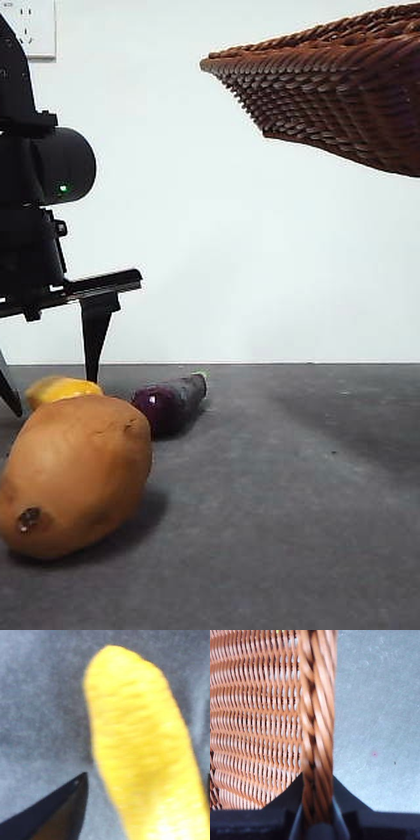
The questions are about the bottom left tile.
Quick one: how much further out is the point at (x=86, y=838) than the yellow vegetable at (x=143, y=773)? Roughly is fine. Write numbers in words. -> Five centimetres.
Quick one: how much further out is the point at (x=188, y=661) than the point at (x=165, y=778)? Roughly is fine. Write numbers in words. -> Three centimetres.
What distance separates the point at (x=86, y=838) from the point at (x=165, y=778)? Roughly is fine. Write numbers in words. -> Seven centimetres.
distance from the point at (x=94, y=734) to the yellow vegetable at (x=143, y=773)? Roughly is fine. Write numbers in words. -> Three centimetres.
